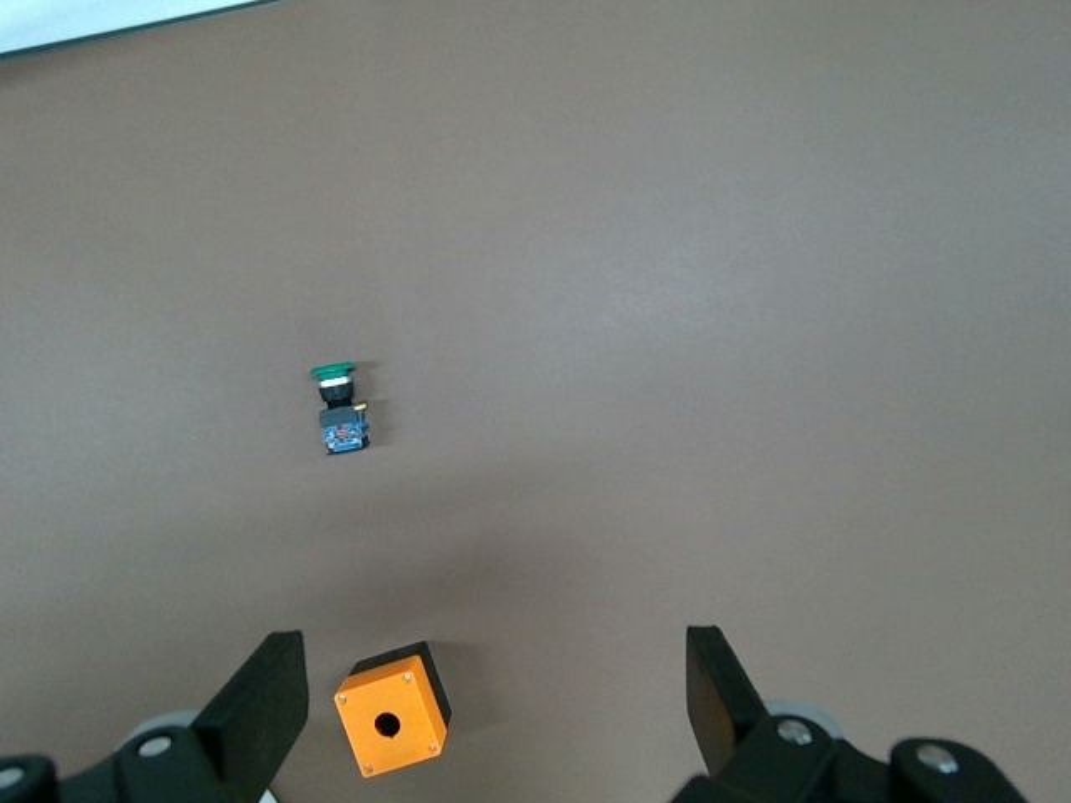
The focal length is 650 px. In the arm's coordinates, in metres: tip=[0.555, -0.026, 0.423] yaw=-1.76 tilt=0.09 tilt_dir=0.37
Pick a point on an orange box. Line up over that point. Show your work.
Orange box: at (392, 703)
Where the gripper would land: (546, 452)
Offset right in the picture ≈ -0.131 m
Offset up in the picture ≈ -0.204 m
Picture right, in the arm's axes = (cos(yaw), sin(yaw)) = (cos(-1.76), sin(-1.76)) = (-0.188, -0.982)
Picture up, in the arm's axes = (-sin(yaw), cos(yaw)) = (0.982, -0.188)
Move = offset right · picture right + offset up · picture up = -0.131 · (-0.188, -0.982) + (-0.204) · (0.982, -0.188) = (-0.176, 0.167) m
New position = tip + move = (0.555, -0.026) + (-0.176, 0.167) = (0.379, 0.141) m
Length of the move = √((-0.176)² + 0.167²) = 0.243 m
Already lined up (within 0.02 m)? 0.243 ≥ 0.02, so no
